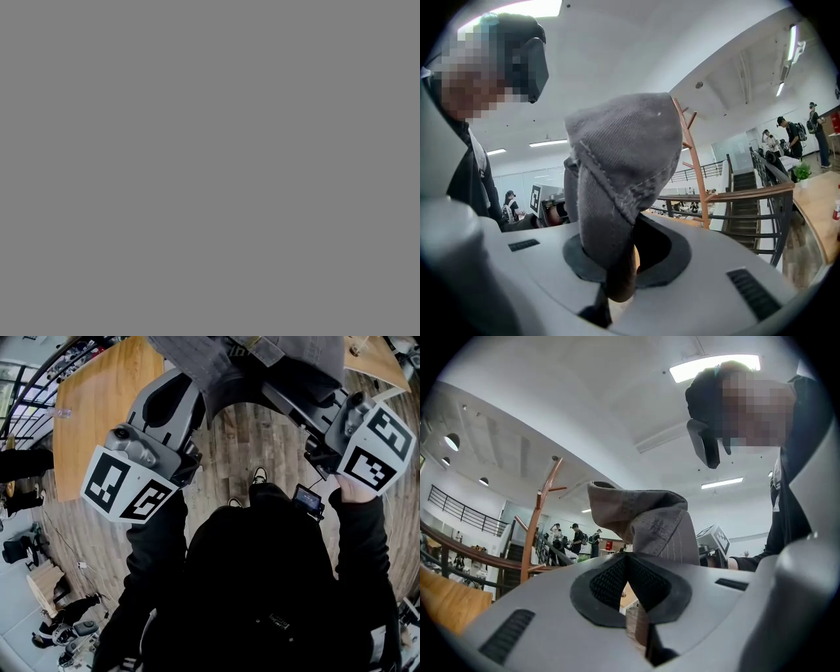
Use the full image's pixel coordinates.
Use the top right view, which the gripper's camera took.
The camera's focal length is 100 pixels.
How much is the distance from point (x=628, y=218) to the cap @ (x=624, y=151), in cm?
about 5 cm

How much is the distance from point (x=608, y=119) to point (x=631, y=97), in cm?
about 3 cm

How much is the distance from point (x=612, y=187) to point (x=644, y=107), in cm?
about 6 cm

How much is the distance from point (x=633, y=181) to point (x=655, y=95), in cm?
about 7 cm

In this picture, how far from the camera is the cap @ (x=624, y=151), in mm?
about 63 mm

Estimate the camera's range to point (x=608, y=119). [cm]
about 6 cm

